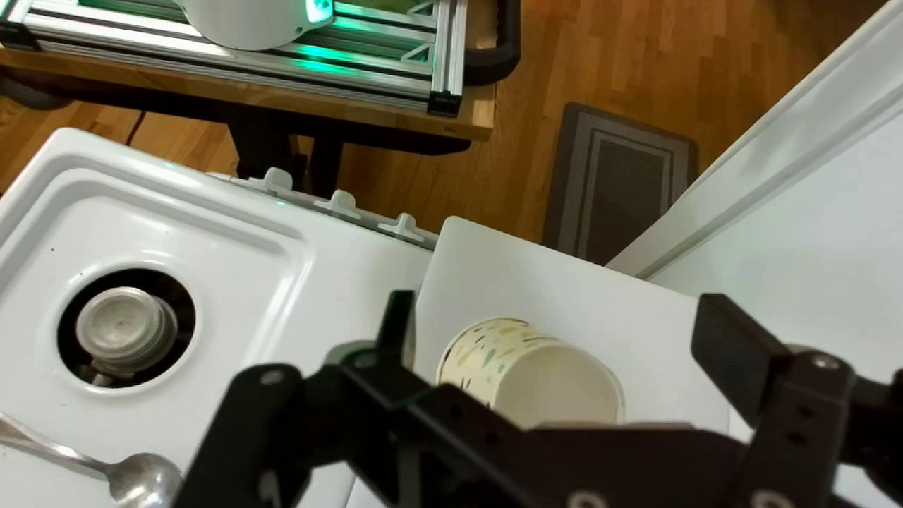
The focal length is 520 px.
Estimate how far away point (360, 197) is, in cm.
159.7
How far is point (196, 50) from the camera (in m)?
0.573
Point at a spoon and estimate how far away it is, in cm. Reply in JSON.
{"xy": [145, 477], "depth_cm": 37.1}
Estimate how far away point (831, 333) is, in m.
0.383
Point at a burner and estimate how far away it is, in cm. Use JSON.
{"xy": [127, 322], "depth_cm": 41.4}
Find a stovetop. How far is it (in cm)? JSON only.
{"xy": [290, 274], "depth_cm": 46.3}
